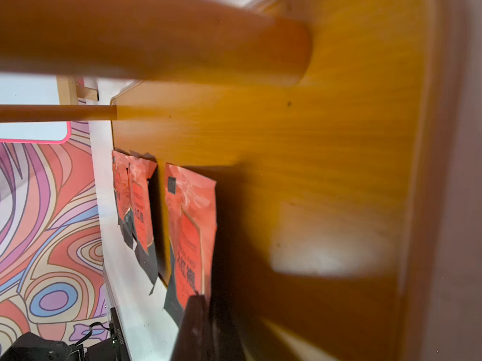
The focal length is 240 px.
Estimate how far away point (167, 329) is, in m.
0.215
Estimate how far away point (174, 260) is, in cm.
13.3
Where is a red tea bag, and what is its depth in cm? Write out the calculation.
Location: (142, 168)
Edge pixels: (142, 158), (144, 270)
Apparent size = sqrt((144 - 142)**2 + (270 - 158)**2) = 112 px
Real size ~ 9.1 cm
Depth = focal length * real size / apparent size = 240 * 9.1 / 112 = 19.5 cm
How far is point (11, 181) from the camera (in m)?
0.630
